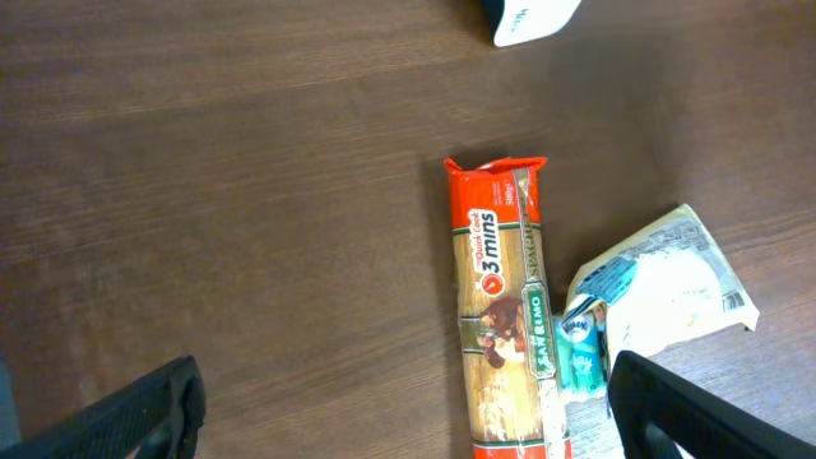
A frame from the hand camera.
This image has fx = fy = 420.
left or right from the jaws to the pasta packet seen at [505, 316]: right
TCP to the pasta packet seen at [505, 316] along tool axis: 21.4 centimetres
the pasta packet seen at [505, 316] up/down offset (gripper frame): 14.9 centimetres down
